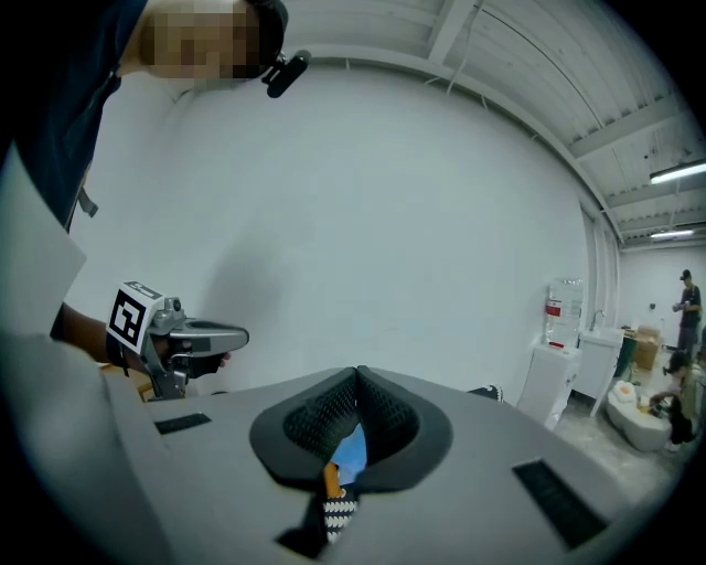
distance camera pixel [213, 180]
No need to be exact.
About 0.58 metres.
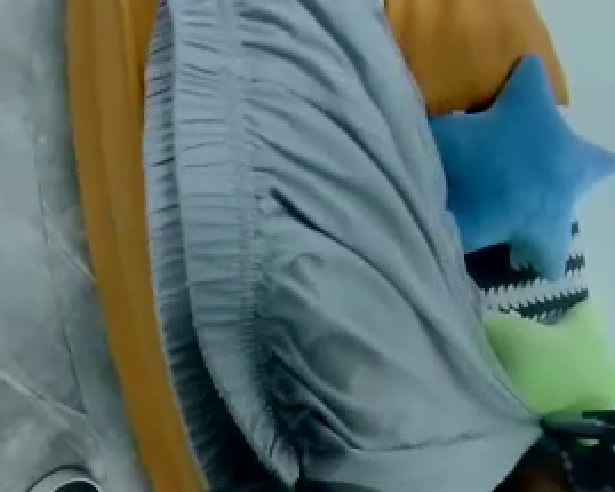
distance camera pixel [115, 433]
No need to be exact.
About 0.37 metres.
